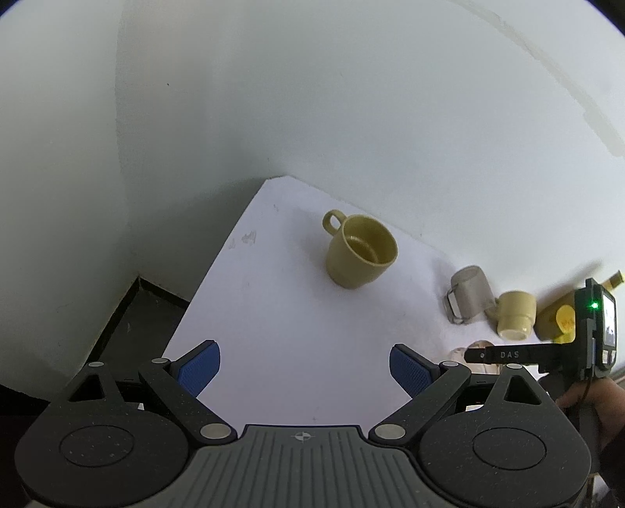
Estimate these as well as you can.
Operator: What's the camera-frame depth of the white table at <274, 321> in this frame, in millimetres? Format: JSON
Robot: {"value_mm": 362}
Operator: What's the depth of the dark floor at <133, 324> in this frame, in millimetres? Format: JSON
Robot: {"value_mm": 990}
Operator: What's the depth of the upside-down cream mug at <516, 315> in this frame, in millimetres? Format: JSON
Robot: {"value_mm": 452}
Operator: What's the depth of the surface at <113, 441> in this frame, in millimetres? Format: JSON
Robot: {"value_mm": 47}
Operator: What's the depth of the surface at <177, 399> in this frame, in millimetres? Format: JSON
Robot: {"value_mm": 70}
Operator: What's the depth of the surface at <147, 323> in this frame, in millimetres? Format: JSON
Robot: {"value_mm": 1018}
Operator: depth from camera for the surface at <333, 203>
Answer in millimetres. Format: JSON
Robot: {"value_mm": 519}
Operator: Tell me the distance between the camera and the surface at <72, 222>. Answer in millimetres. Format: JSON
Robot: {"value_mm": 511}
